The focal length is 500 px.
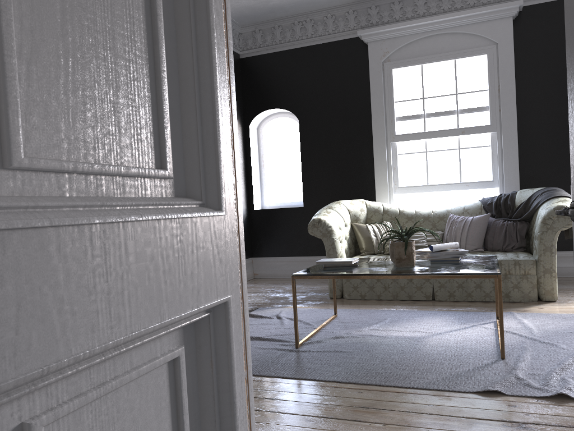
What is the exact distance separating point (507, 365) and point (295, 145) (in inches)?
213

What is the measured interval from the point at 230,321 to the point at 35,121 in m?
0.50

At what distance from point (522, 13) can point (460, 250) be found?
4065 millimetres

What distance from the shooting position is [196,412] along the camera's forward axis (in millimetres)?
911

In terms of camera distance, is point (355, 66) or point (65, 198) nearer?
point (65, 198)

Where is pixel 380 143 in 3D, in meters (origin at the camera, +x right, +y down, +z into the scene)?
(1.31, -1.14, 6.93)

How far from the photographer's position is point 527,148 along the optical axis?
6396 millimetres

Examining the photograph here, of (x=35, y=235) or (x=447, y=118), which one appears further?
(x=447, y=118)

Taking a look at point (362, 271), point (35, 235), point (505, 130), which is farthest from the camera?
point (505, 130)

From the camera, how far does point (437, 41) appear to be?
6639mm

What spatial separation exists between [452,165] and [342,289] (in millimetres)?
2426

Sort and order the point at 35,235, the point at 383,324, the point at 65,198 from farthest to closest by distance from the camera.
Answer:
1. the point at 383,324
2. the point at 65,198
3. the point at 35,235

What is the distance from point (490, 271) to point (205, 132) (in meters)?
2.82

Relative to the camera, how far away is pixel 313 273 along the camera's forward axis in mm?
3701

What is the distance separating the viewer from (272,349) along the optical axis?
3735 millimetres

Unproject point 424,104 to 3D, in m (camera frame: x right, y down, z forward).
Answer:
(1.86, -1.64, 6.74)

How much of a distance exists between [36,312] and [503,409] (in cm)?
248

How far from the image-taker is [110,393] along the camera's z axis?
2.33 feet

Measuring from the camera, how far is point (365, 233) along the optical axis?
608cm

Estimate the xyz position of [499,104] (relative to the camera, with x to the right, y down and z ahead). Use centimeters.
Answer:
(273, -156, 641)

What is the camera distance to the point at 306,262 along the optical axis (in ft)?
24.8

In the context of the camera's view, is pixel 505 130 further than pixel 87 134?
Yes

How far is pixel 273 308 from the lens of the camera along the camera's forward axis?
5.32 meters
